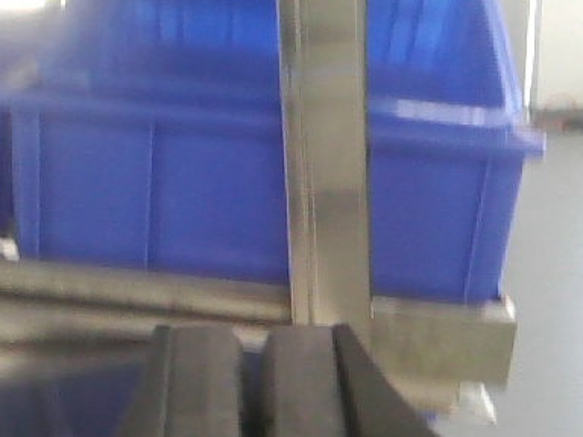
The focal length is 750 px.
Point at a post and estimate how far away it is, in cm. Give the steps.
Position in the image: (324, 76)
Edges: (281, 84), (365, 82)
Size in the image = sqrt((365 - 281)^2 + (84 - 82)^2) = 84 px
True size: about 6.2 cm
Depth = focal length * true size / size in the image = 750 * 6.2 / 84 = 55.4 cm
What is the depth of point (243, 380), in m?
0.102
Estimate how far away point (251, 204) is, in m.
0.663
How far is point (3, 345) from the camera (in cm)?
64.0
